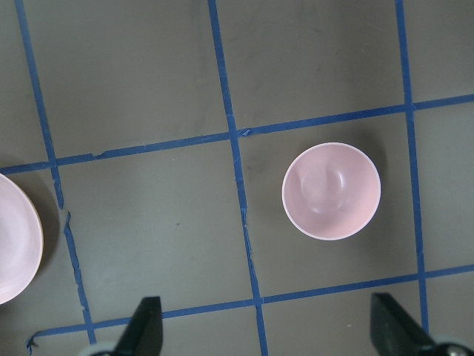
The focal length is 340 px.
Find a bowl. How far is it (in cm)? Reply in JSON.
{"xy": [332, 190], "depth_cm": 46.5}
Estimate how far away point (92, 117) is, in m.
0.449
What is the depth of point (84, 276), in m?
0.479
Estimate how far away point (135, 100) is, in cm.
44.7
